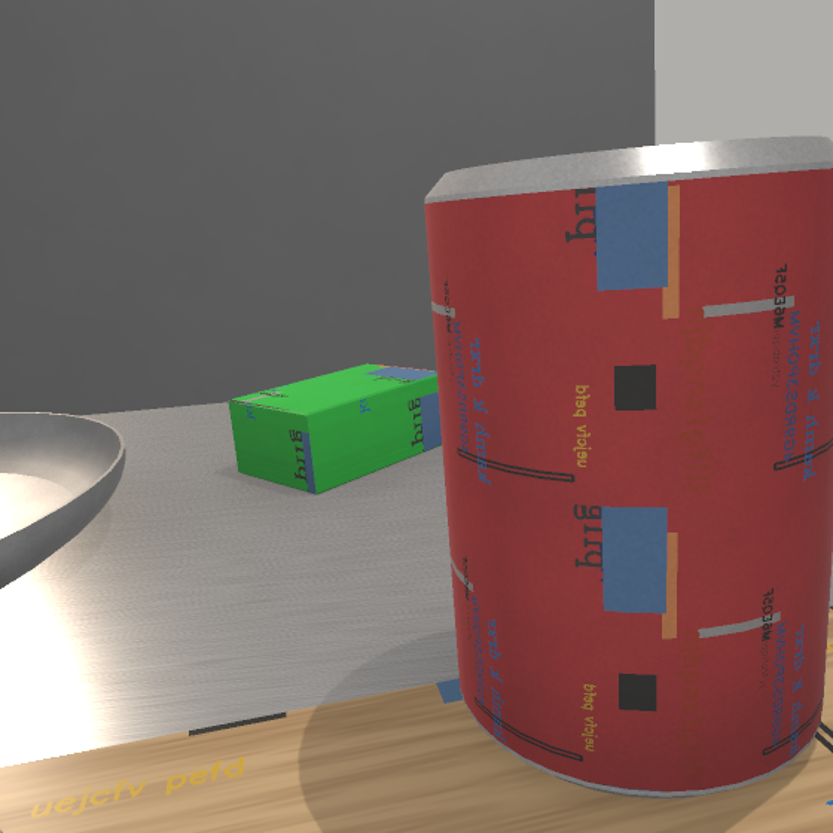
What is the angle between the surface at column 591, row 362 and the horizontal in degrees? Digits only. 90
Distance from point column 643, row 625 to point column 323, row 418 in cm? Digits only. 19.5
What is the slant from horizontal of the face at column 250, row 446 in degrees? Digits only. 90
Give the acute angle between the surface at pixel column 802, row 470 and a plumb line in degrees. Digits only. 0
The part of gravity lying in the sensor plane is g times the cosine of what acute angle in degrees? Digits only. 15
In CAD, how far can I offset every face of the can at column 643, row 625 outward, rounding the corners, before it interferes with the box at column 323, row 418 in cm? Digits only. 12.6
